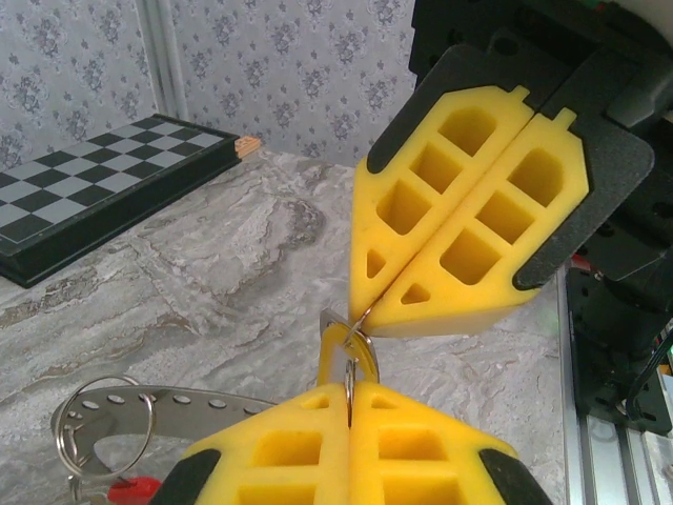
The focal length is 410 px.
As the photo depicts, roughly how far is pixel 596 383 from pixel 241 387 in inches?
12.08

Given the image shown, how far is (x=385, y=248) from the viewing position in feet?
0.316

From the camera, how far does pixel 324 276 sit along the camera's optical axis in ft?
1.512

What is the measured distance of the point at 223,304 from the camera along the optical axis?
1.369ft

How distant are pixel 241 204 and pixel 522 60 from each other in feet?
1.658

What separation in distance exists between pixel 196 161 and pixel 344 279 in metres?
0.292

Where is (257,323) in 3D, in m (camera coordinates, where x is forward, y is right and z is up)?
(0.401, -0.082, -0.068)

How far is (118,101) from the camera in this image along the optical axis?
0.731 meters

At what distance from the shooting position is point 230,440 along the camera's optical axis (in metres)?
0.067

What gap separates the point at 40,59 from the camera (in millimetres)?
590

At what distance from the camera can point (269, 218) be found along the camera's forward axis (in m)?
0.546

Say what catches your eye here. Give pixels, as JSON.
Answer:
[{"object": "perforated grey metal strip", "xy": [200, 401]}, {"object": "thin grey wire ring", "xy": [350, 377]}]

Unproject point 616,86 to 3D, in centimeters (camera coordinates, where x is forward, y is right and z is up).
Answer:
(8.9, 6.0, 3.6)

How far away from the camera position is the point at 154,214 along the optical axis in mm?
536

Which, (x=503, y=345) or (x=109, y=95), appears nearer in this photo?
(x=503, y=345)

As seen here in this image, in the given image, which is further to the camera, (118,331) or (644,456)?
(118,331)

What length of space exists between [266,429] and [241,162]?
0.642 m
